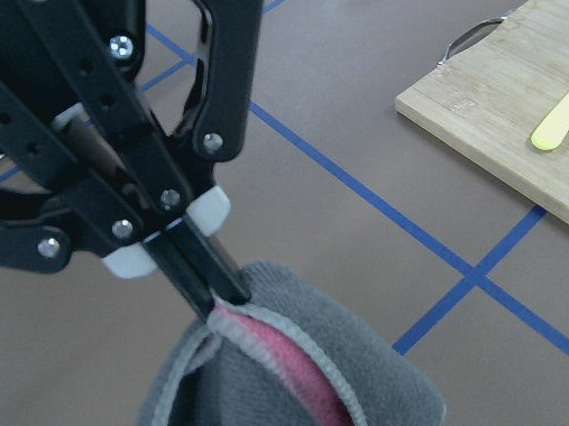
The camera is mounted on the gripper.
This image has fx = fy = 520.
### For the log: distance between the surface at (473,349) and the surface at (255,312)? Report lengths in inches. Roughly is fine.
Approx. 10 inches.

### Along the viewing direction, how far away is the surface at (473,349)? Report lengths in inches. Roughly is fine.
Approx. 14 inches.

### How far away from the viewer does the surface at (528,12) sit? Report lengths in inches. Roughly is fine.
Approx. 20 inches.

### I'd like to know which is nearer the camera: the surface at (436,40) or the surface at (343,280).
The surface at (343,280).

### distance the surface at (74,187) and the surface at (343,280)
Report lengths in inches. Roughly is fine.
Approx. 12 inches.

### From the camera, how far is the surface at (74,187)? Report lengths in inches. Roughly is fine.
Approx. 5 inches.

